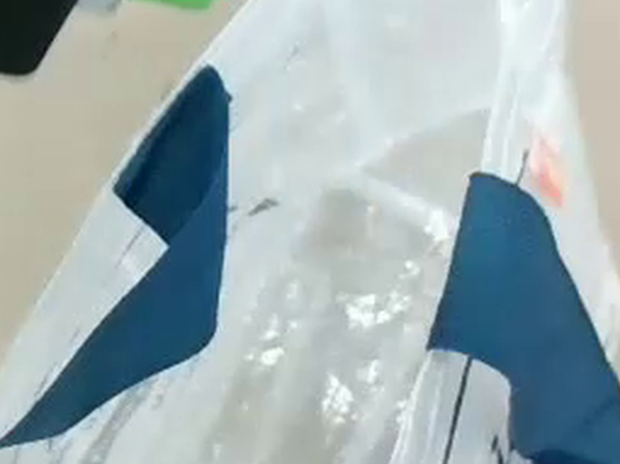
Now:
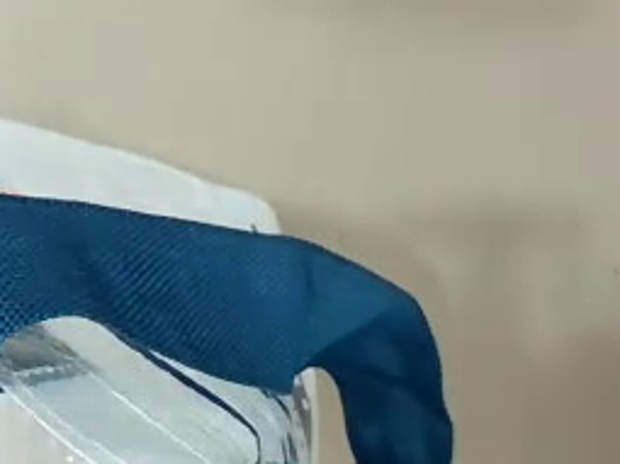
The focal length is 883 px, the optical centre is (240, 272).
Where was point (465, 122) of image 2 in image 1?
[619, 235]
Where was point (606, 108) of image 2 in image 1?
out of view
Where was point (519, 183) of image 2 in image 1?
out of view
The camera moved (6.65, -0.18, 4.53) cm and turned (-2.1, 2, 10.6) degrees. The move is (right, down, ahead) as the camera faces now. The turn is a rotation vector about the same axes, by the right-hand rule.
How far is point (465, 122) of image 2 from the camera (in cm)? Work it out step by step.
In image 1: (619, 235)
Lens distortion: too large to triangulate
Estimated depth ≈ 36.0 cm
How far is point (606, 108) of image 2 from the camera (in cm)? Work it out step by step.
In image 1: out of view, so can't triangulate
Estimated depth ≈ 33.8 cm
